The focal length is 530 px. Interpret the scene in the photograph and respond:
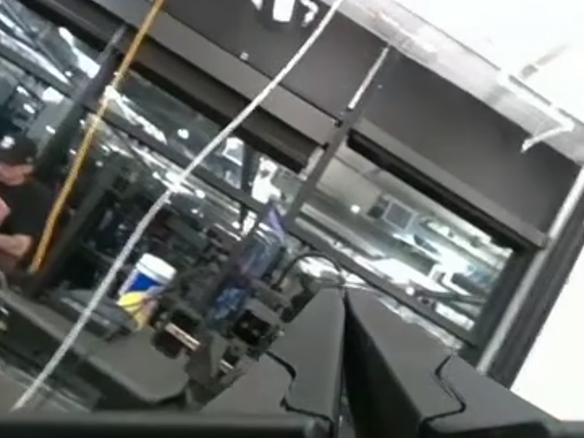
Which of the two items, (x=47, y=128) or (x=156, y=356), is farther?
(x=47, y=128)

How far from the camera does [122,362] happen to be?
1224 mm

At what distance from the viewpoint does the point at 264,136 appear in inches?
139.88

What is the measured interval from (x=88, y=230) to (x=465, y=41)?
283.2cm

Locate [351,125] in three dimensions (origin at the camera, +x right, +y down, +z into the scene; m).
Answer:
(0.409, -0.644, 3.604)

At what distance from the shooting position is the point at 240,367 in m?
0.638

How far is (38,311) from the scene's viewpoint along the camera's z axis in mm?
1213

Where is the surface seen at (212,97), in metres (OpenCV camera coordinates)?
(-0.532, -0.812, 3.502)

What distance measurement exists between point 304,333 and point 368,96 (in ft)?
12.182

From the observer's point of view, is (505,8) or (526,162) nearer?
(505,8)

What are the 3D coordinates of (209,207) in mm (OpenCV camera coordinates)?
(-558, -76, 3535)

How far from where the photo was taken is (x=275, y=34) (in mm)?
3554

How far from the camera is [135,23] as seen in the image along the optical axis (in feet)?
11.099

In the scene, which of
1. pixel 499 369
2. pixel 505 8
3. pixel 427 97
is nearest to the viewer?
pixel 499 369

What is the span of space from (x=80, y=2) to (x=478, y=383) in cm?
389.3

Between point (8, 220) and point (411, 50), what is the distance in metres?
2.730

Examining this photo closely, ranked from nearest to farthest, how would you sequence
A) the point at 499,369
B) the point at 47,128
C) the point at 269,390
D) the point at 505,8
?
the point at 269,390, the point at 499,369, the point at 505,8, the point at 47,128

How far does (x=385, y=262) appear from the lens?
12.386ft

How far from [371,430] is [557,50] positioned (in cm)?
345.2

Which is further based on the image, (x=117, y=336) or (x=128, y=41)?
(x=128, y=41)

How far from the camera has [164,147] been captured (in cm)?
351.9

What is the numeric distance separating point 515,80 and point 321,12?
138.4 centimetres

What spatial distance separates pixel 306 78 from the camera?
3.575m
